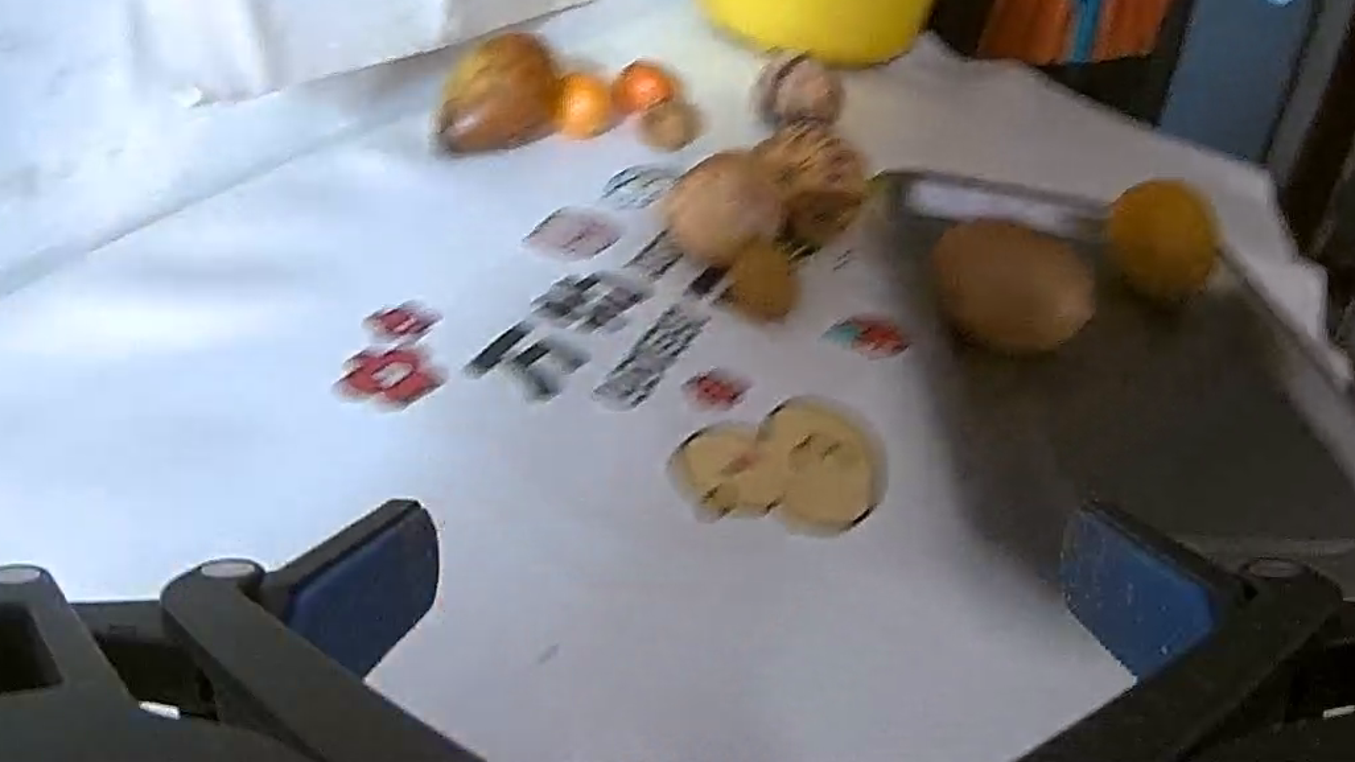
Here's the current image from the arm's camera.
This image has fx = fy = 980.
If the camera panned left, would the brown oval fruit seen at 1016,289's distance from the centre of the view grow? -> yes
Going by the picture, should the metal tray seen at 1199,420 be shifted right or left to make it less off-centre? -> left
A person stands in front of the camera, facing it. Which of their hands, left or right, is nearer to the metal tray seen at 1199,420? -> left
